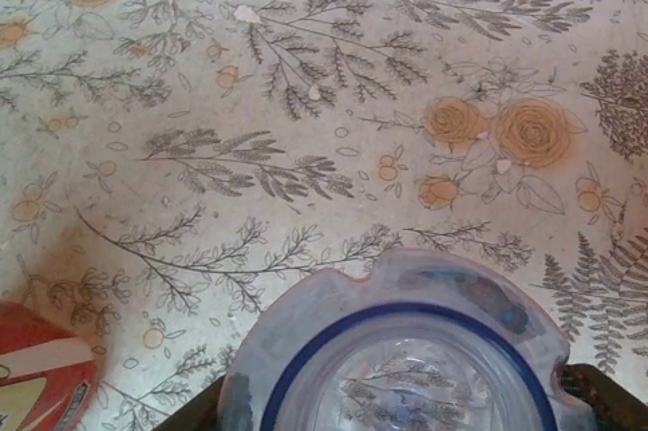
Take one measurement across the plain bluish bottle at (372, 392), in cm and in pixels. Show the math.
True size ≈ 5.3 cm
Endpoints: (221, 392), (565, 392)
Apparent size = 565 - 221 = 344 px
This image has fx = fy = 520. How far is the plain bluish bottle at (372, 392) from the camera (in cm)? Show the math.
Distance from the camera = focal length * true size / apparent size = 520 * 5.3 / 344 = 8.0 cm
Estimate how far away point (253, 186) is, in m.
0.253
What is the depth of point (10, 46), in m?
0.281
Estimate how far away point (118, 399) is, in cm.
22.3
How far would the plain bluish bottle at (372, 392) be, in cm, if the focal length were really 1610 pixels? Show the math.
Distance from the camera = focal length * true size / apparent size = 1610 * 5.3 / 344 = 24.8 cm
